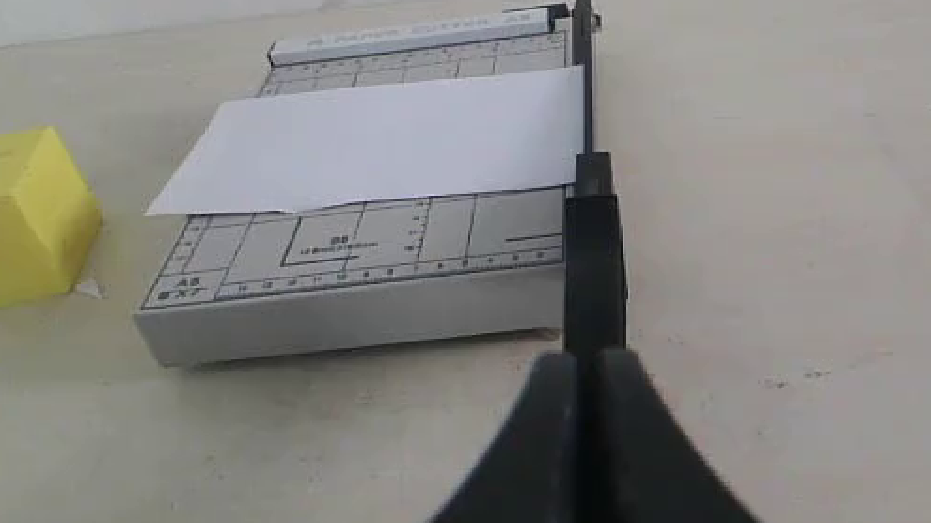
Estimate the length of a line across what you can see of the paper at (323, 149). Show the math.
Actual size ≈ 20.0 cm
Endpoints: (182, 163), (581, 125)
Size in the image = √((581 − 182)² + (163 − 125)²) = 401 px
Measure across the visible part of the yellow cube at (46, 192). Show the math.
Actual size ≈ 8.2 cm
Endpoints: (46, 128), (46, 294)
Size in the image = 294 − 128 = 166 px
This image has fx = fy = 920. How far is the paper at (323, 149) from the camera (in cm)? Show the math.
Depth = focal length × actual size / size in the image = 920 × 20.0 / 401 = 45.9 cm
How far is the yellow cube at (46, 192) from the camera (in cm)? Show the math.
Depth = focal length × actual size / size in the image = 920 × 8.2 / 166 = 45.4 cm
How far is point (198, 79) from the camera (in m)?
0.637
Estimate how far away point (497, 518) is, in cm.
7.8
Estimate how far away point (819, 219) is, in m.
0.426
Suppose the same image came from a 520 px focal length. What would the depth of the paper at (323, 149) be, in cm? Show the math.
Depth = focal length × actual size / size in the image = 520 × 20.0 / 401 = 25.9 cm
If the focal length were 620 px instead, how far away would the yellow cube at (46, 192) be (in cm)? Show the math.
Depth = focal length × actual size / size in the image = 620 × 8.2 / 166 = 30.6 cm
